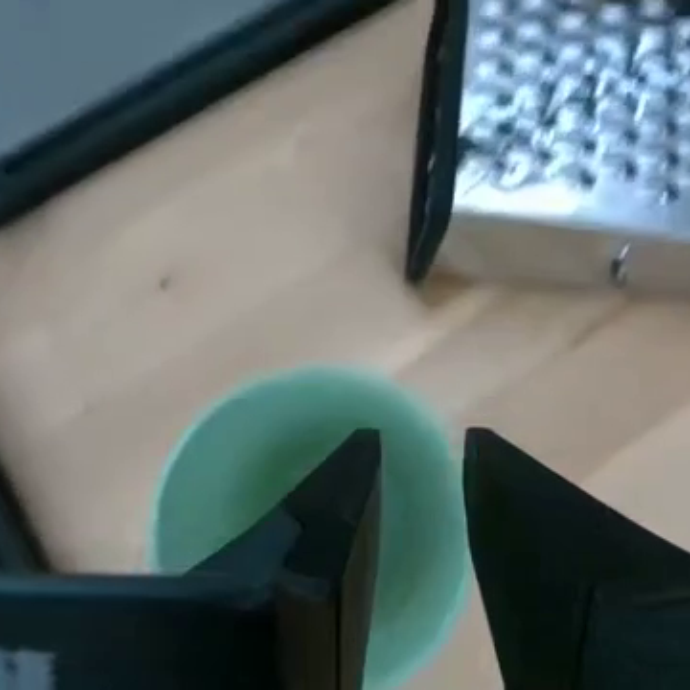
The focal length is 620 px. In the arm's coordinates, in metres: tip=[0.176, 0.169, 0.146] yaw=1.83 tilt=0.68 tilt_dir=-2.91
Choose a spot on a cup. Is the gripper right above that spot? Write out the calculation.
Cup: pixel (246, 460)
Spot straight below the gripper: (381, 518)
Gap right in the picture ≈ -0.041 m
Gap up in the picture ≈ 0.010 m
Picture right, in the arm's axes = (cos(yaw), sin(yaw)) = (cos(1.83), sin(1.83)) = (-0.256, 0.967)
Picture up, in the arm's axes = (-sin(yaw), cos(yaw)) = (-0.967, -0.256)
Move = gap right × picture right + gap up × picture up = -0.041 × (-0.256, 0.967) + 0.010 × (-0.967, -0.256) = (0.001, -0.042) m
Goal = tip + move = (0.176, 0.169) + (0.001, -0.042) = (0.177, 0.127) m
Length of the move = √(0.001² + (-0.042)²) = 0.042 m
Lined up (within 0.02 m)? 0.042 ≥ 0.02, so no
